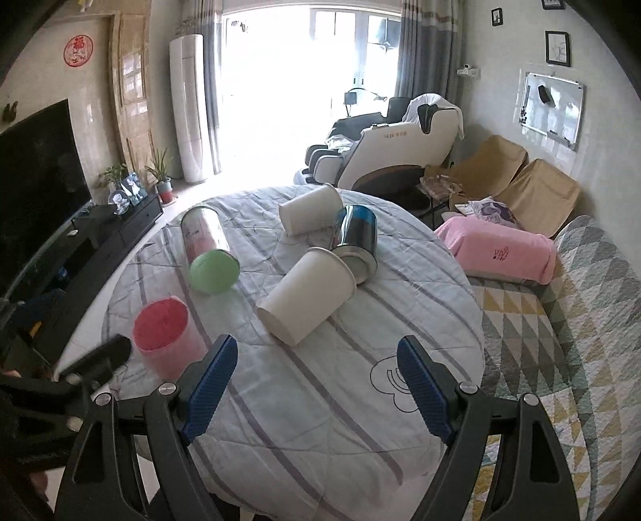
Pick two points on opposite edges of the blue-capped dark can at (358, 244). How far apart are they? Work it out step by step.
Physical size ~ 5.8 cm
Edges: (330, 244), (376, 244)
Apparent size = 376 - 330 = 46 px
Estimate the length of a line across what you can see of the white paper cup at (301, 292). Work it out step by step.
Physical size ~ 5.9 cm
Edges: (284, 277), (328, 316)
Apparent size = sqrt((328 - 284)**2 + (316 - 277)**2) = 59 px
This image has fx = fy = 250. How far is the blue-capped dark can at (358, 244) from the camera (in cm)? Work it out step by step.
Distance = focal length * physical size / apparent size = 250 * 5.8 / 46 = 31.5 cm
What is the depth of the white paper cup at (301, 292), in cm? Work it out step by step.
Distance = focal length * physical size / apparent size = 250 * 5.9 / 59 = 25.0 cm
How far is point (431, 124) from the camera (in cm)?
145.2
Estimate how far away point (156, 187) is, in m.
1.910
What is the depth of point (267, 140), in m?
2.772
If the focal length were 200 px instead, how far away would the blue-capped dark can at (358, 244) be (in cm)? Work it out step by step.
Distance = focal length * physical size / apparent size = 200 * 5.8 / 46 = 25.2 cm
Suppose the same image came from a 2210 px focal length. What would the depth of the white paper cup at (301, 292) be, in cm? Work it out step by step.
Distance = focal length * physical size / apparent size = 2210 * 5.9 / 59 = 221.0 cm
